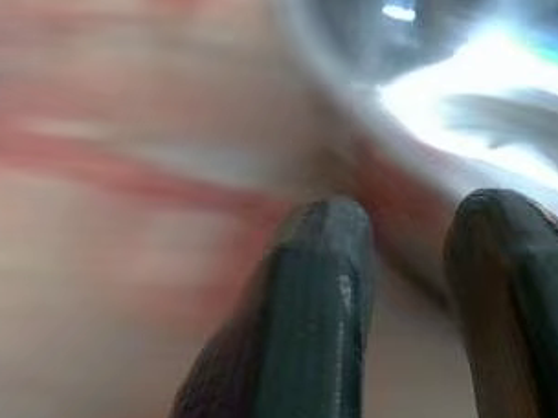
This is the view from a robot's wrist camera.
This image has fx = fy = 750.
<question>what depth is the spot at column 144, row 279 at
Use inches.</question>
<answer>6.1 in.</answer>
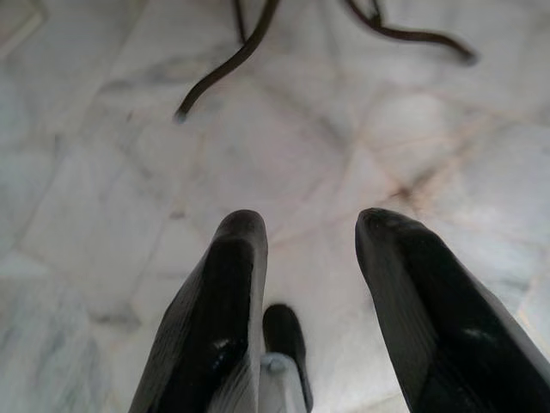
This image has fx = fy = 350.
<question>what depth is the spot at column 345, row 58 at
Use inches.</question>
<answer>32.3 in.</answer>
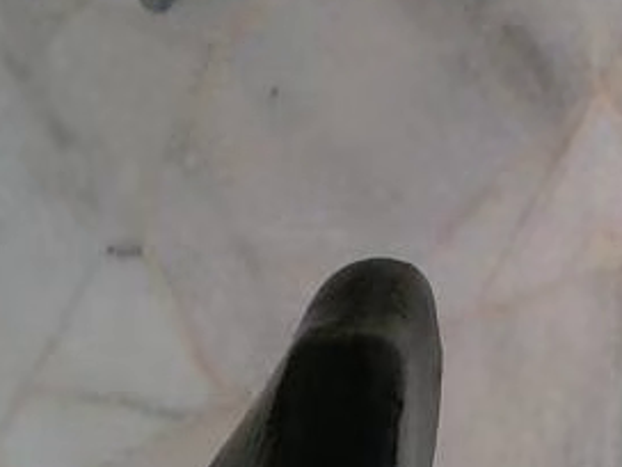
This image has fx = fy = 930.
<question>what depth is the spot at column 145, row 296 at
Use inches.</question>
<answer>32.0 in.</answer>
